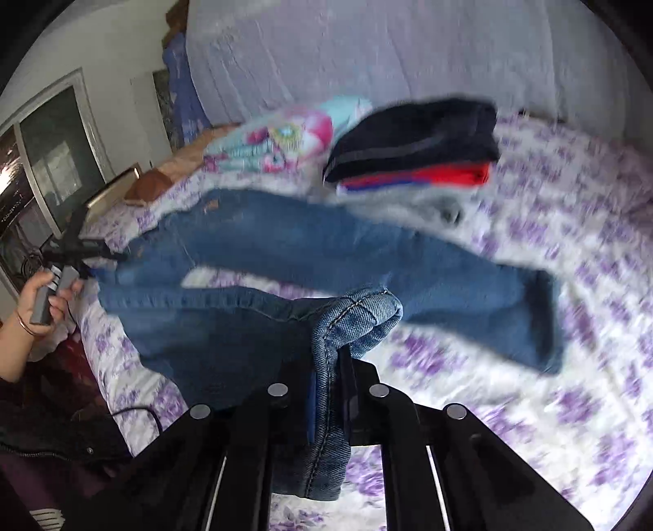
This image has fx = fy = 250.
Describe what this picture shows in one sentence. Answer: A gripper holds part of a pair of blue jeans spread on a bed with a purple floral sheet, with folded clothes behind it and a person's hand holding a device at the left.
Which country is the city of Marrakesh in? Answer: Marrakesh is in Morocco.
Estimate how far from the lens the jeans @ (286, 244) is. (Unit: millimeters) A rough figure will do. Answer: Around 314 millimetres.
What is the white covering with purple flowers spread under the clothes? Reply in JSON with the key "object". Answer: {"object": "bed sheet"}
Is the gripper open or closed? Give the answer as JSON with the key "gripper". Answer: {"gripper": "closed on the denim"}
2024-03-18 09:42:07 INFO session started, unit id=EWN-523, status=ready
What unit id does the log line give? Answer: EWN-523
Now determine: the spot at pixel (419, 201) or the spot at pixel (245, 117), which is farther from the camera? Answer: It would be the spot at pixel (245, 117).
